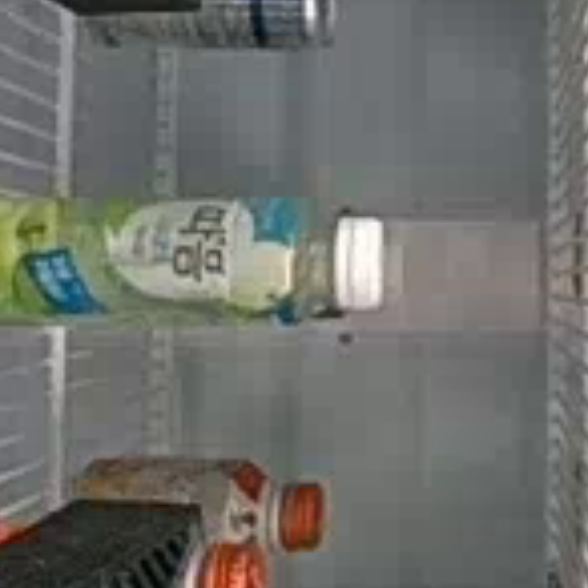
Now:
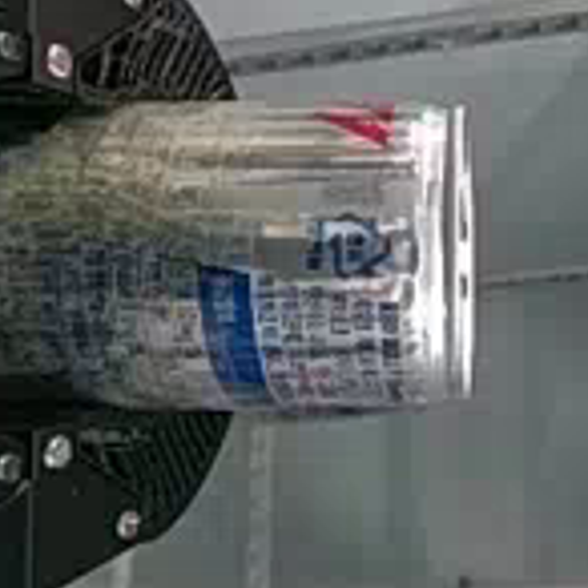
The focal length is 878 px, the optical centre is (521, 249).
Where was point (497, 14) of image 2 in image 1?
out of view
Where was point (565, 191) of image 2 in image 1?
out of view
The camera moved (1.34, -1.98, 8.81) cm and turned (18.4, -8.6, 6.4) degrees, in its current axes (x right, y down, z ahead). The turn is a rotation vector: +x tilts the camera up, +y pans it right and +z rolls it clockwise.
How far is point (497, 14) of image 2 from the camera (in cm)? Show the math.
Match in image 1: out of view, so can't triangulate
Estimated depth ≈ 31.0 cm
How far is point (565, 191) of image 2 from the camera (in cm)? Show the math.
Match in image 1: out of view, so can't triangulate
Estimated depth ≈ 45.9 cm
